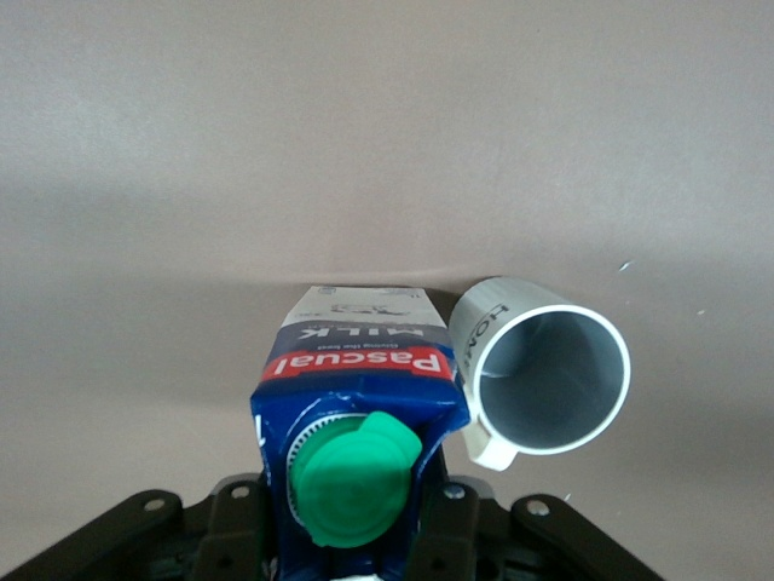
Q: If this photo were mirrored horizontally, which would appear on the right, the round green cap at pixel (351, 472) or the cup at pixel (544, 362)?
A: the round green cap
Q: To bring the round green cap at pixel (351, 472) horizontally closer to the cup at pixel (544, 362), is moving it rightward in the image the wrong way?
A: no
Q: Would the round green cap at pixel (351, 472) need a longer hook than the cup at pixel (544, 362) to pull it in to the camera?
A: no
